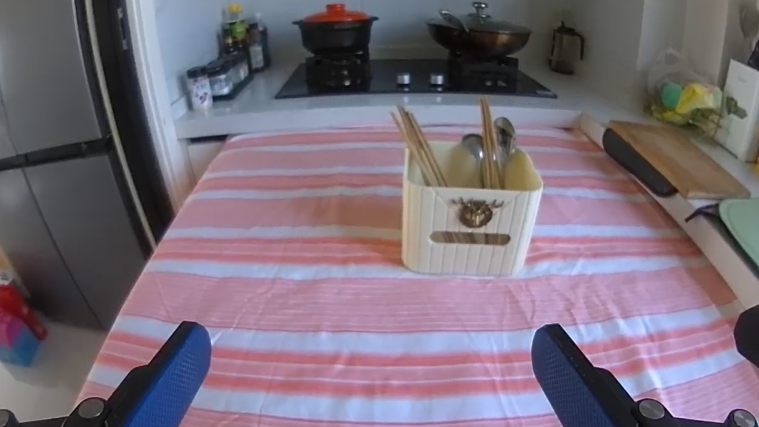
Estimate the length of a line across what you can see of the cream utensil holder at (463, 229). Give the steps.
Physical size ≈ 15.5 cm
Opposite edges: (402, 206), (537, 212)
Apparent size = √((537 - 402)² + (212 - 206)²) = 135 px
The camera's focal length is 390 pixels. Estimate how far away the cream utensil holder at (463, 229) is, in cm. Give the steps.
Distance = focal length × physical size / apparent size = 390 × 15.5 / 135 = 44.8 cm
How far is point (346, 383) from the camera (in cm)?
34.7
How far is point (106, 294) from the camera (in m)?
1.104
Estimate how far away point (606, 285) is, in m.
0.428
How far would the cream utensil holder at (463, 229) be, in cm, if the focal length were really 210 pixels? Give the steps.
Distance = focal length × physical size / apparent size = 210 × 15.5 / 135 = 24.1 cm
